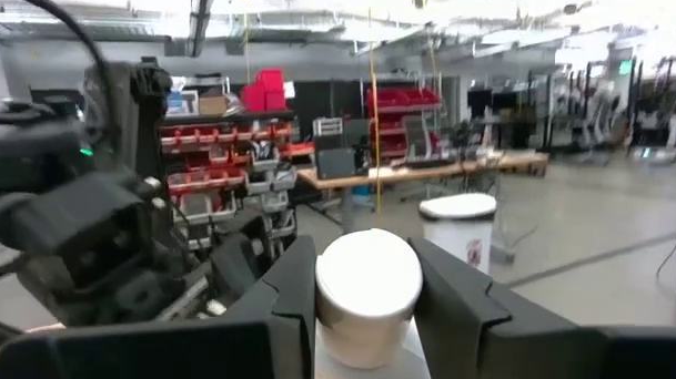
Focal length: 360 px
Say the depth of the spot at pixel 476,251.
That's 210cm.

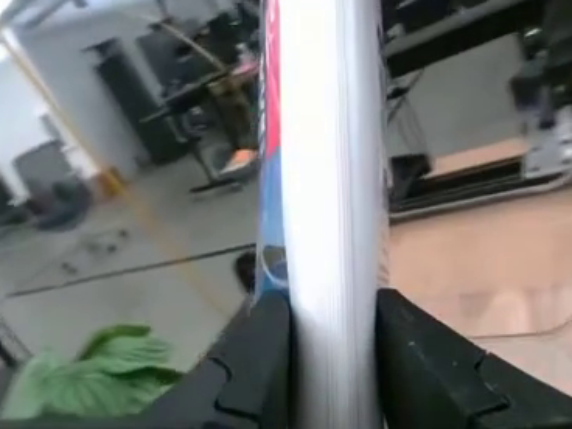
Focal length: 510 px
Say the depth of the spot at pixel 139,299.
That's 351cm.

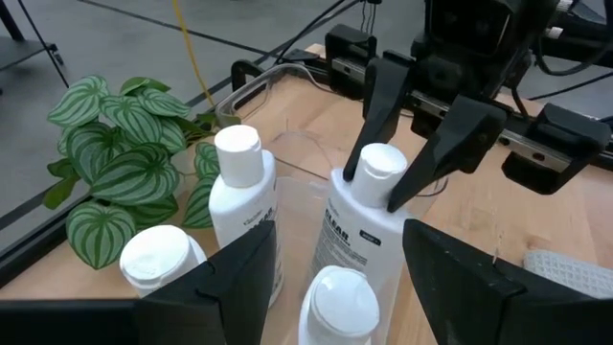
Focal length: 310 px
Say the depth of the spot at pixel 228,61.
That's 263cm.

